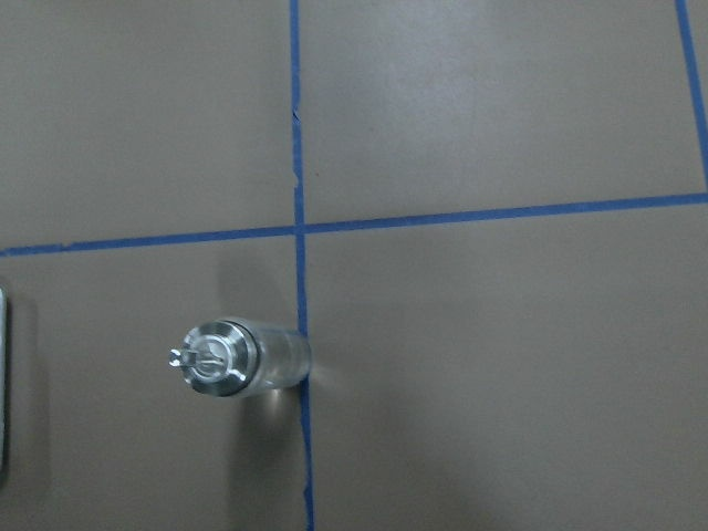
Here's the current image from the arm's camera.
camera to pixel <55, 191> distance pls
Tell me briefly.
It's 57.5 cm away.

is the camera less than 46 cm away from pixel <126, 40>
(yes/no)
no

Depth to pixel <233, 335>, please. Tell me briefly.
Close to 35.3 cm.

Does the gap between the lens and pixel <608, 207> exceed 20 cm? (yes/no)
yes

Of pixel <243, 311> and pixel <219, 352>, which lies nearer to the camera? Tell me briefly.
Pixel <219, 352>.

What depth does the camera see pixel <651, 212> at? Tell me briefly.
49.0 cm.

